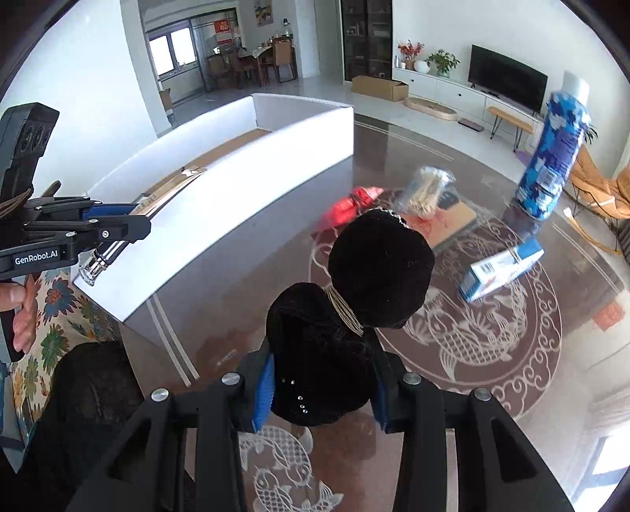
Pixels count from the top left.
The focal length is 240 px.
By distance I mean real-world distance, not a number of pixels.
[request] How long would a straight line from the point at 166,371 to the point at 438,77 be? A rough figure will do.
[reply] 3163 mm.
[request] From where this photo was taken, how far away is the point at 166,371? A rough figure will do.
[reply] 213 mm.
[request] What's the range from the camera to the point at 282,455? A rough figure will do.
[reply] 166 mm.
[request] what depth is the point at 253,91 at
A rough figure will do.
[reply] 3069 mm.
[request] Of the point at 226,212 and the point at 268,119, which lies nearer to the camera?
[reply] The point at 226,212.
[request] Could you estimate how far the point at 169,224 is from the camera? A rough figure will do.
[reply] 245 mm.
